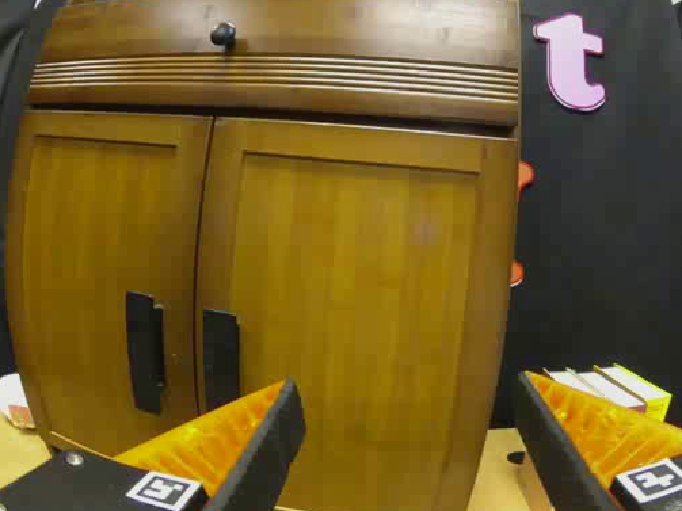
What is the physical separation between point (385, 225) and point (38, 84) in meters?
0.476

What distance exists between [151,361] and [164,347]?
0.110 feet

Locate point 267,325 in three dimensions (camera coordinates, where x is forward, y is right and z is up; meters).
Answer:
(0.413, -0.071, -0.079)

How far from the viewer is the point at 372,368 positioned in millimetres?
404

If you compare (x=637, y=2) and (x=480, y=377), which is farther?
(x=637, y=2)

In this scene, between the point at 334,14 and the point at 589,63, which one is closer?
the point at 334,14

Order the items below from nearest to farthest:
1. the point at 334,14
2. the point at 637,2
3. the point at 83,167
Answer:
1. the point at 334,14
2. the point at 83,167
3. the point at 637,2

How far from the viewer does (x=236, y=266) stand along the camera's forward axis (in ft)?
1.345

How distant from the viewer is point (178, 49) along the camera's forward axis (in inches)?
15.40

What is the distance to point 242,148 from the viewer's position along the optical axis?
15.48 inches

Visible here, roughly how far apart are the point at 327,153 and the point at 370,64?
10.4 centimetres

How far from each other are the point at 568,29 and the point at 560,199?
1.664ft

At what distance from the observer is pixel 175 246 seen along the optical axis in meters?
0.416

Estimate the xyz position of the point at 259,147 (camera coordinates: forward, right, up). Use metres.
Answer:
(0.390, -0.078, 0.112)

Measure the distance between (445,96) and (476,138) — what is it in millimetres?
52

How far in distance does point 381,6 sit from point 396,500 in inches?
24.08

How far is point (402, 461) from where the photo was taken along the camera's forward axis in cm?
41.6

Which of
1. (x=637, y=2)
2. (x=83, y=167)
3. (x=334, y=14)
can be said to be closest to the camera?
(x=334, y=14)

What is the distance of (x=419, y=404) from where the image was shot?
403 mm

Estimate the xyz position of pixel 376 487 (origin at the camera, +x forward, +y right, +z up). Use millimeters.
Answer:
(427, 27, -301)

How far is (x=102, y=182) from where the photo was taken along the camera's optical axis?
1.386 feet

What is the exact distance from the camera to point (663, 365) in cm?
83.4

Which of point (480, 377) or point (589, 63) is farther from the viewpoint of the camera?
point (589, 63)
